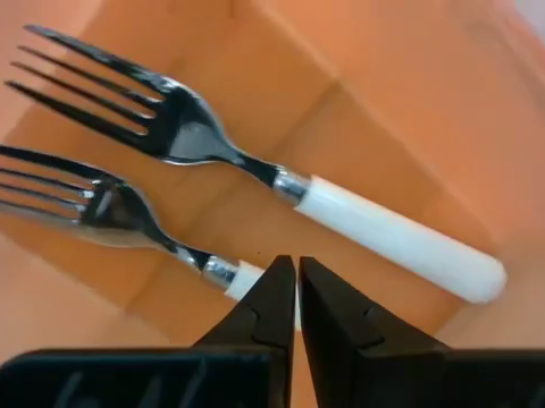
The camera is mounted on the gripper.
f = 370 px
Q1. distance from camera to the spot at (x=211, y=346)? I need it in cm.
A1. 5.8 centimetres.

Q2. Could you estimate how far the spot at (x=187, y=313) is from the camera? I need it in cm.
A2. 13.0 centimetres.

Q3. What is the true 3D distance from the spot at (x=34, y=67) to the spot at (x=187, y=313)? I need it in cm.
A3. 9.1 centimetres.

Q4. what is distance between the spot at (x=500, y=54) and the spot at (x=194, y=283)
I need it in cm.
A4. 12.9 centimetres.

Q5. Would you say the spot at (x=28, y=83) lies more than 26 centimetres from where the camera is? Reply YES or NO.
A5. NO.

Q6. Can you tell how far the spot at (x=34, y=67) is from the camera? I need it in cm.
A6. 10.4 centimetres.

Q7. What's the camera's distance to the spot at (x=500, y=54)? I need it in cm.
A7. 12.3 centimetres.

Q8. the camera and the spot at (x=358, y=287) less than 6.3 centimetres apart? Reply YES or NO.
A8. NO.

